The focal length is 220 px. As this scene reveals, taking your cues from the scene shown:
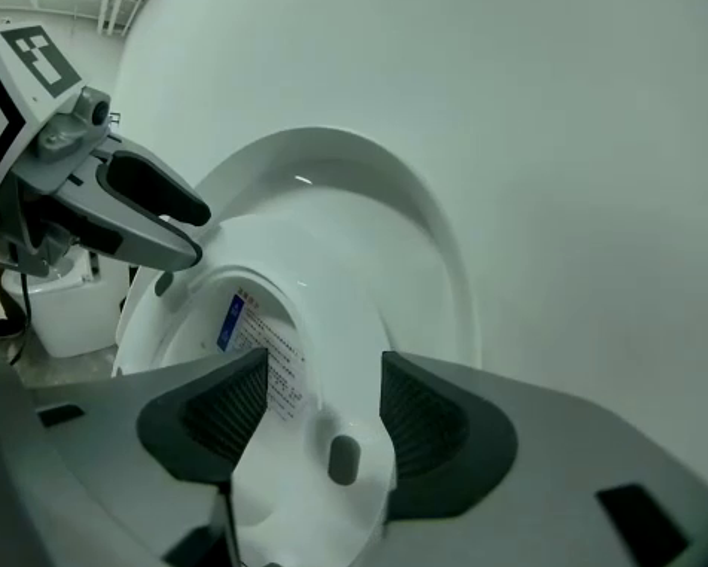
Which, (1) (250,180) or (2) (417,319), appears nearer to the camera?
(2) (417,319)

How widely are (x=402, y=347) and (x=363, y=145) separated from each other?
0.152 meters

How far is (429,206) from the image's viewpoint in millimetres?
146

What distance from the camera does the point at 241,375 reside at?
0.073 metres

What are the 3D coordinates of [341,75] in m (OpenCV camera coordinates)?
(-0.007, -0.211, 0.171)

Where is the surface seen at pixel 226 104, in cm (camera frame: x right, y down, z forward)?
(-18.6, -26.3, 23.7)

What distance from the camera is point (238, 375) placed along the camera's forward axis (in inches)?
2.81

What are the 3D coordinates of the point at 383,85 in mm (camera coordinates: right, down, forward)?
(32, -178, 159)

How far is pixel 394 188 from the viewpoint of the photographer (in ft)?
0.507

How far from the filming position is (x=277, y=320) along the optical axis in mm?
212

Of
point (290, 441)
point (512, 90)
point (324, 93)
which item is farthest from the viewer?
point (290, 441)

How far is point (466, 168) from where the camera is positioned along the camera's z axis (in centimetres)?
14.8

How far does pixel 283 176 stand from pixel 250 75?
0.211 metres

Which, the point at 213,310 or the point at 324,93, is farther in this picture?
the point at 213,310

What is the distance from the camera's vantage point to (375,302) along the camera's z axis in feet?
0.574

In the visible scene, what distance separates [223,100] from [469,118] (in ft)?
1.130

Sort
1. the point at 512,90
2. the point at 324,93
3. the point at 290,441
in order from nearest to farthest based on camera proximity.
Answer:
the point at 512,90, the point at 324,93, the point at 290,441

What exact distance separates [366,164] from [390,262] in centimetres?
7.7

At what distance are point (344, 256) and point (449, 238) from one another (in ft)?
0.264

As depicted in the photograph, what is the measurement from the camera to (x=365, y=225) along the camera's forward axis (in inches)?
6.72

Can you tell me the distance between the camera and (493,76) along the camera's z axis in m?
0.124

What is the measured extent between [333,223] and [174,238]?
4.69 inches
